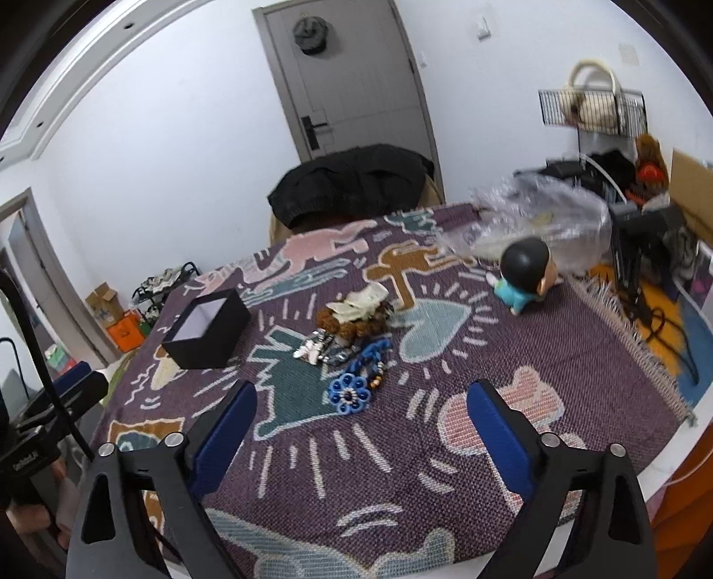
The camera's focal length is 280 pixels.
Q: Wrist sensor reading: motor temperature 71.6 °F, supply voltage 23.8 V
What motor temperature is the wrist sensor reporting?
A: 71.6 °F
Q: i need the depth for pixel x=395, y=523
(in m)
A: 0.156 m.
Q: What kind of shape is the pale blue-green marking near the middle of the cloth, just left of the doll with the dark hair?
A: A heart with short dashes around it
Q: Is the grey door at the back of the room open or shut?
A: The grey door at the back is shut.
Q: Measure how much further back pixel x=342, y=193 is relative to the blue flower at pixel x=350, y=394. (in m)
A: 0.501 m.
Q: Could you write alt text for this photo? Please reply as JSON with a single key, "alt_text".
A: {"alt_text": "A gripper's view of a table with a patterned cloth, holding a small pile of trinkets, a dark box and a toy figure, in a white-walled room."}
